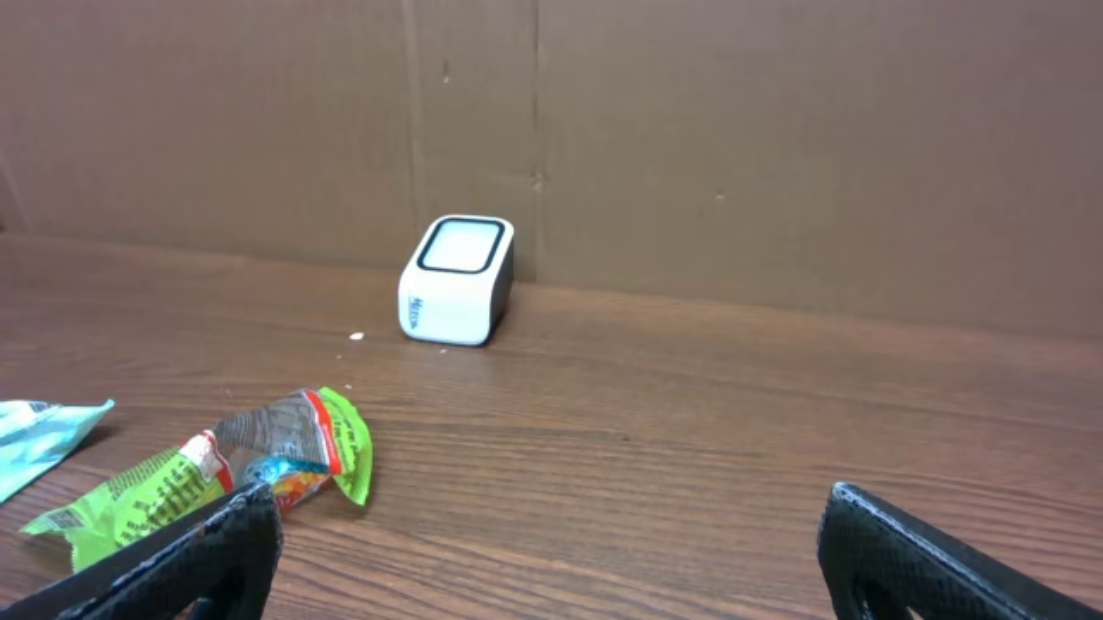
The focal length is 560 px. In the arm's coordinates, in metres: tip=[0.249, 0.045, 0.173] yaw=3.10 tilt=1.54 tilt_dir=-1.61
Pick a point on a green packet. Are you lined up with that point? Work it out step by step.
Green packet: pixel (205, 479)
Spot straight below the gripper: below the picture
Error right in the picture: about -0.175 m
Error up in the picture: about 0.148 m
Picture right, in the arm's axes = (cos(yaw), sin(yaw)) = (cos(3.10), sin(3.10)) = (-0.999, 0.042)
Picture up, in the arm's axes = (-sin(yaw), cos(yaw)) = (-0.042, -0.999)
Move = error right * picture right + error up * picture up = -0.175 * (-0.999, 0.042) + 0.148 * (-0.042, -0.999) = (0.169, -0.155) m
Goal = tip + move = (0.249, 0.045) + (0.169, -0.155) = (0.418, -0.110) m
Length of the move = sqrt(0.169^2 + (-0.155)^2) = 0.229 m
Lined up (within 0.02 m)? 0.229 >= 0.02, so no
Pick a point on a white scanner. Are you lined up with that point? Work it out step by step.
White scanner: pixel (459, 281)
Spot straight below the gripper: below the picture
Error right in the picture: about -0.081 m
Error up in the picture: about 0.399 m
Picture right, in the arm's axes = (cos(yaw), sin(yaw)) = (cos(3.10), sin(3.10)) = (-0.999, 0.042)
Picture up, in the arm's axes = (-sin(yaw), cos(yaw)) = (-0.042, -0.999)
Move = error right * picture right + error up * picture up = -0.081 * (-0.999, 0.042) + 0.399 * (-0.042, -0.999) = (0.064, -0.402) m
Goal = tip + move = (0.249, 0.045) + (0.064, -0.402) = (0.313, -0.357) m
Length of the move = sqrt(0.064^2 + (-0.402)^2) = 0.407 m
Lined up (within 0.02 m)? 0.407 >= 0.02, so no
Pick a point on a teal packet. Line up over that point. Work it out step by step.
Teal packet: pixel (42, 429)
Spot straight below the gripper: below the picture
Error right in the picture: about -0.334 m
Error up in the picture: about 0.222 m
Picture right, in the arm's axes = (cos(yaw), sin(yaw)) = (cos(3.10), sin(3.10)) = (-0.999, 0.042)
Picture up, in the arm's axes = (-sin(yaw), cos(yaw)) = (-0.042, -0.999)
Move = error right * picture right + error up * picture up = -0.334 * (-0.999, 0.042) + 0.222 * (-0.042, -0.999) = (0.324, -0.236) m
Goal = tip + move = (0.249, 0.045) + (0.324, -0.236) = (0.573, -0.191) m
Length of the move = sqrt(0.324^2 + (-0.236)^2) = 0.401 m
Already lined up (within 0.02 m)? 0.401 >= 0.02, so no
